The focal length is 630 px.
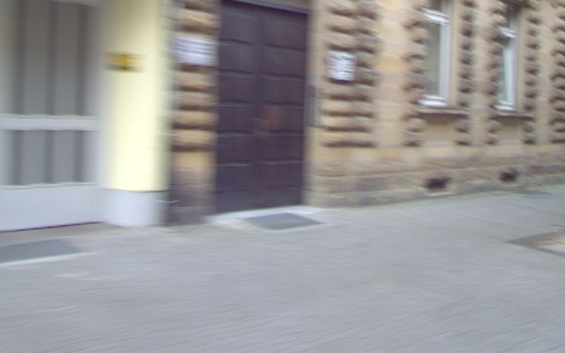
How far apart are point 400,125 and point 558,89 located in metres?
5.31

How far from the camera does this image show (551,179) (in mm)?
13140

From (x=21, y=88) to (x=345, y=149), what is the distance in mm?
4537

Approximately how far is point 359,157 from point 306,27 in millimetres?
1947

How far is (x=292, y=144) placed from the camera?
8.80 m

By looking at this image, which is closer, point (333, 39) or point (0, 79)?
point (0, 79)

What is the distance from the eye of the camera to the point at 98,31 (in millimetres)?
6878

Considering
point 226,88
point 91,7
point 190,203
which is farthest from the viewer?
point 226,88

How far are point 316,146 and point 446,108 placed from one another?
8.89 ft

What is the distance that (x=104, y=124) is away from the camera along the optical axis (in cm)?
705

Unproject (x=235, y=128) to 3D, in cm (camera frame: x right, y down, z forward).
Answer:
(-60, -59, 809)

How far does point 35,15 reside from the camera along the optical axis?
6390 millimetres

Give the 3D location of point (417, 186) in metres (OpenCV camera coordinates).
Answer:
(2.13, 0.14, 10.11)

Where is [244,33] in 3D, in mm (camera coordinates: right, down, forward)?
(-496, -1773, 8041)

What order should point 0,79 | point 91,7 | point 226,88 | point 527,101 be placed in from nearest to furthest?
point 0,79
point 91,7
point 226,88
point 527,101

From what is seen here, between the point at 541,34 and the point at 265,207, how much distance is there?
7.36 meters

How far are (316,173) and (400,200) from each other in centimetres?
154

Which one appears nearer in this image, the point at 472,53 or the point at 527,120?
the point at 472,53

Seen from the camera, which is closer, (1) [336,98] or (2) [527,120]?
(1) [336,98]

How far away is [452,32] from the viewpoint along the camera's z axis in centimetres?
1081

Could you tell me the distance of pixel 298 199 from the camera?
9.00m

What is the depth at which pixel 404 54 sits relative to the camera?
31.9 ft

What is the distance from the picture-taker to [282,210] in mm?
8317
